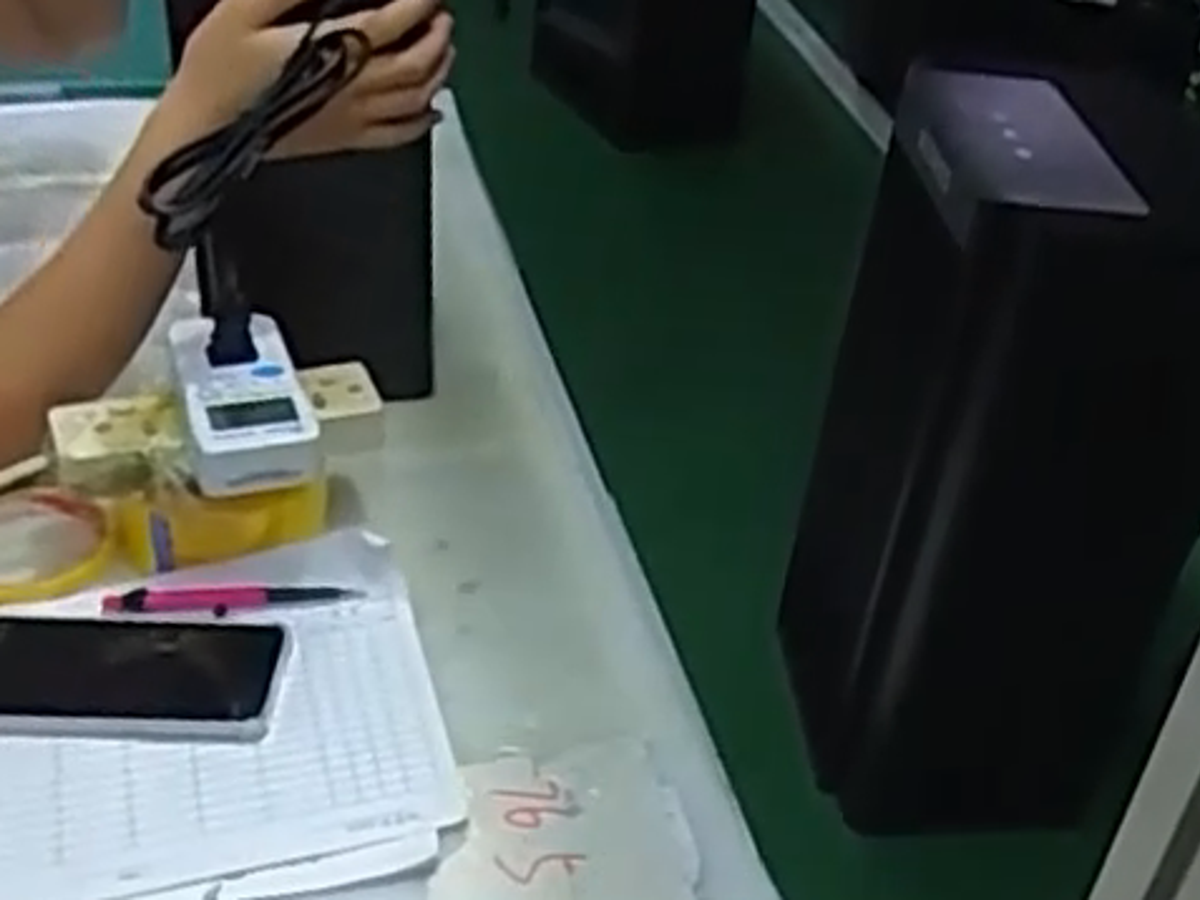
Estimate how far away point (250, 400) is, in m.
0.788
